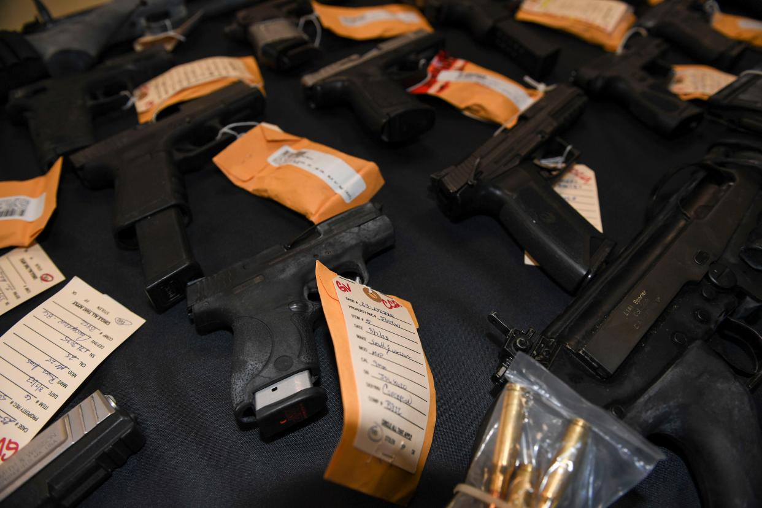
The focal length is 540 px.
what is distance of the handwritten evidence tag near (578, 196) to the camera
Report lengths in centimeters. 47.9 cm
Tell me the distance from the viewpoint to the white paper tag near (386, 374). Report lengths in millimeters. 313 mm
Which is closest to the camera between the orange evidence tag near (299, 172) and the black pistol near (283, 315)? The black pistol
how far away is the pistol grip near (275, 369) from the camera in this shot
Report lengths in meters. 0.334 m
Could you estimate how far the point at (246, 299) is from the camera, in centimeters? 37.0 cm
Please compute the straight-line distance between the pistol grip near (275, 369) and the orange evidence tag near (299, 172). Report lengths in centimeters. 18.4 cm
